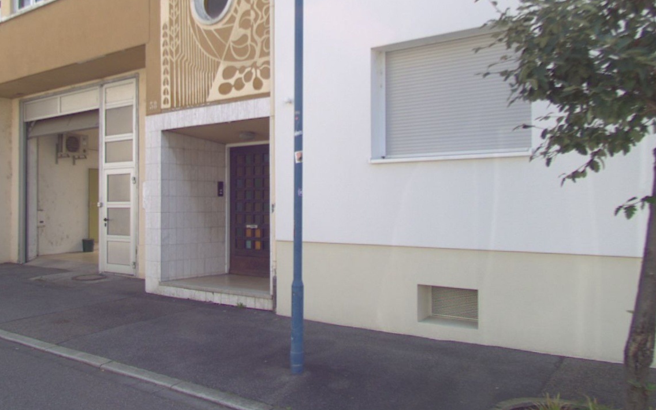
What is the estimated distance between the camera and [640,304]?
5.35 meters

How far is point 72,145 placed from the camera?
14075mm

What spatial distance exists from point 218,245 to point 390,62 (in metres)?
4.45

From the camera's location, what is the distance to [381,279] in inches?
259

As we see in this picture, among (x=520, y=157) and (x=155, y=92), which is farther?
(x=155, y=92)

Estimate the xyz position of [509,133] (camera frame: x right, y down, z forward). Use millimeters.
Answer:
(1819, -708, 6171)

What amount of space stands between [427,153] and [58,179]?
11.3 m

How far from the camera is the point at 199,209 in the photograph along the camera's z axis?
30.6 ft

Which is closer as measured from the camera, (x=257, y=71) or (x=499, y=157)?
(x=499, y=157)

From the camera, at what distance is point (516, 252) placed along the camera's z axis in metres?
5.88

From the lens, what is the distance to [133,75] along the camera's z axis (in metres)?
10.7

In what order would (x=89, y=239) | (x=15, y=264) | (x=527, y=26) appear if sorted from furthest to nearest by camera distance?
(x=89, y=239) > (x=15, y=264) > (x=527, y=26)

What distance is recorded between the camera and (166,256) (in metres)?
8.74

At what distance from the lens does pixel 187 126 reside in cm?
841

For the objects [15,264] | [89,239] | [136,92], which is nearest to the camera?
[136,92]

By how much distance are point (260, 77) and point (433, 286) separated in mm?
3452

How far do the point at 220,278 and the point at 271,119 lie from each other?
3203 mm

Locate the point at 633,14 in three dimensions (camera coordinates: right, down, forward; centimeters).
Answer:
(179, -111, 369)

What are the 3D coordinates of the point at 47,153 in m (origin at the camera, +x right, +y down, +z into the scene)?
(-7.20, -1.29, 13.99)

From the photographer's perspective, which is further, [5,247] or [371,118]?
[5,247]

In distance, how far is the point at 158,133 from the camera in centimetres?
871

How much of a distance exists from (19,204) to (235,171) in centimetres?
661

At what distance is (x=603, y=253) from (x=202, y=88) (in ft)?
18.0
